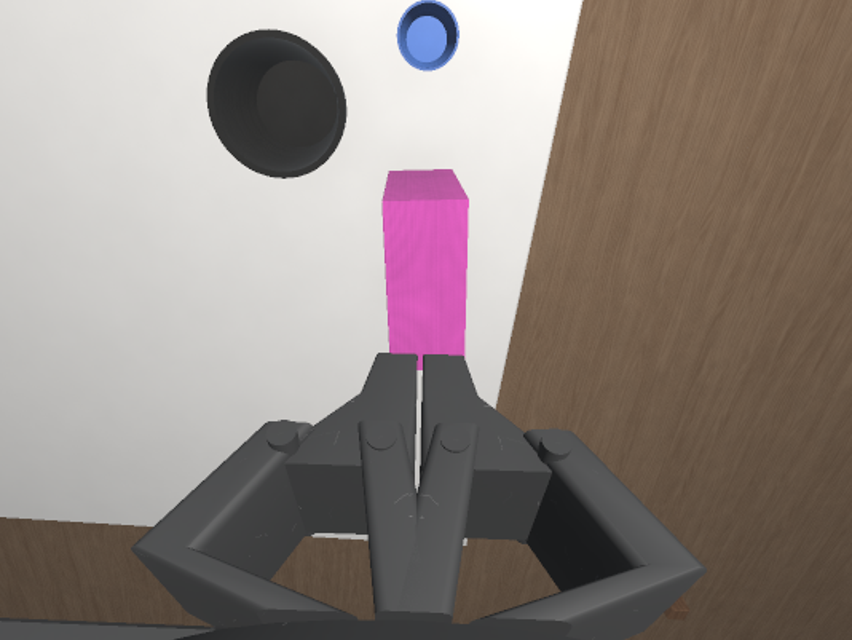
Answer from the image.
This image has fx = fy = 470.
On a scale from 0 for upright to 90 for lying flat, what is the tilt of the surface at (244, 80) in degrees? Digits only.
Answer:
10
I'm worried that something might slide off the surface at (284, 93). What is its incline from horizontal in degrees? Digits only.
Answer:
0
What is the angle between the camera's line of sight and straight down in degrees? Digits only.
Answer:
27
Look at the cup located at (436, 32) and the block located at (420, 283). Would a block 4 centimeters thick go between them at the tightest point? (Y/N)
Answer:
Y
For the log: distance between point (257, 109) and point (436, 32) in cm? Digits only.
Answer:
16
